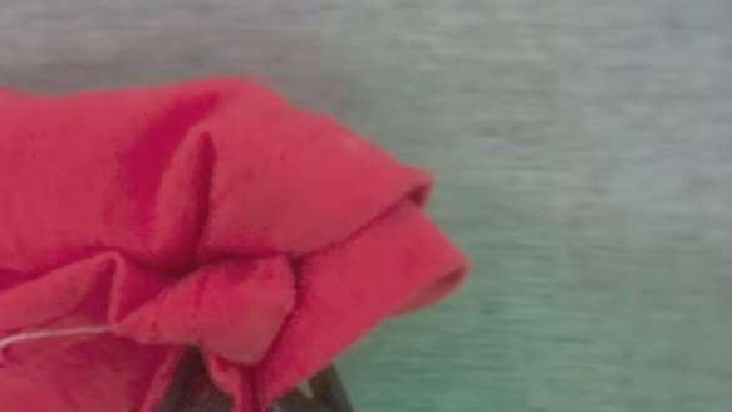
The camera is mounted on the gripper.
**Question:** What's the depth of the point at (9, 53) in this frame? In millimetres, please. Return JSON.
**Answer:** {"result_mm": 109}

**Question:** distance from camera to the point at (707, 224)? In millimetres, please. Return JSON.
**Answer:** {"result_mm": 125}

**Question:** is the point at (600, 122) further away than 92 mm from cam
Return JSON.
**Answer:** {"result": true}

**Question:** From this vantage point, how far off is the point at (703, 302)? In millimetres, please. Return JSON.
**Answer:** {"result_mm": 125}

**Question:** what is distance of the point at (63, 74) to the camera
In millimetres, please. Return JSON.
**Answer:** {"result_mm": 110}

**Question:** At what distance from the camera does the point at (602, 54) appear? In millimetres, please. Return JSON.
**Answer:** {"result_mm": 122}

